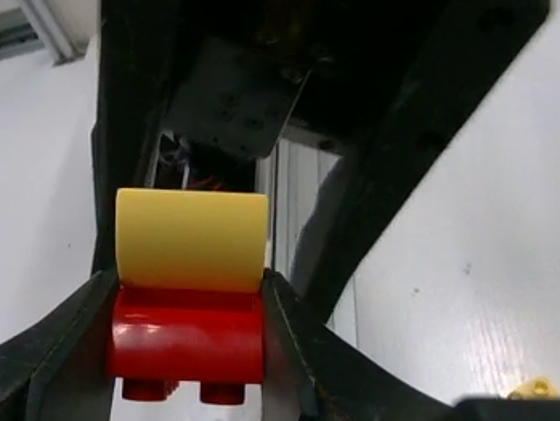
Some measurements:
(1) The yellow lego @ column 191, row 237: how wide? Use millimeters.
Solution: 20 mm
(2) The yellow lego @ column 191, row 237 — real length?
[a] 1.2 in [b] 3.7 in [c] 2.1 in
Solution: a
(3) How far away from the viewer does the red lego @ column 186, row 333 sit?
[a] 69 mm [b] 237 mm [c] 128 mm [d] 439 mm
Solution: c
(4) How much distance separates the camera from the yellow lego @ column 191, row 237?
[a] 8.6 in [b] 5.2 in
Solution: b
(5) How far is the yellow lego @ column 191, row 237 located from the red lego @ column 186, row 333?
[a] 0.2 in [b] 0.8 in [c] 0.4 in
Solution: b
